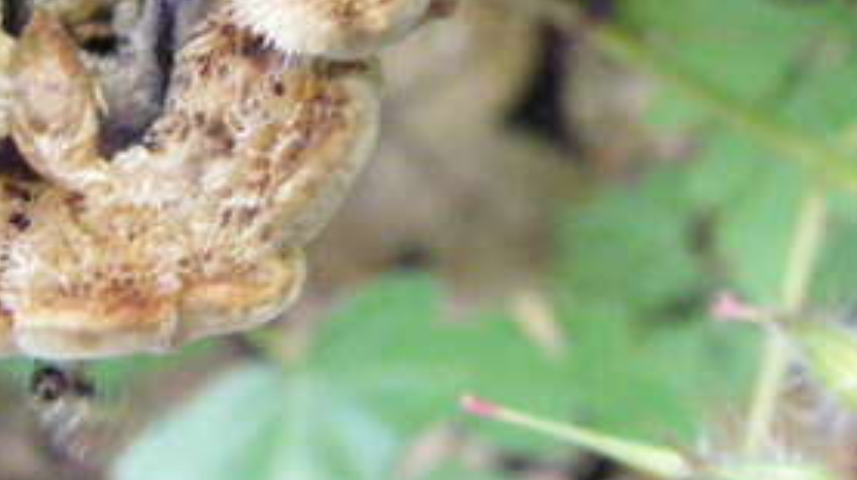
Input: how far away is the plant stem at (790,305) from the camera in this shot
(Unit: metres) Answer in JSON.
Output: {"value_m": 0.184}
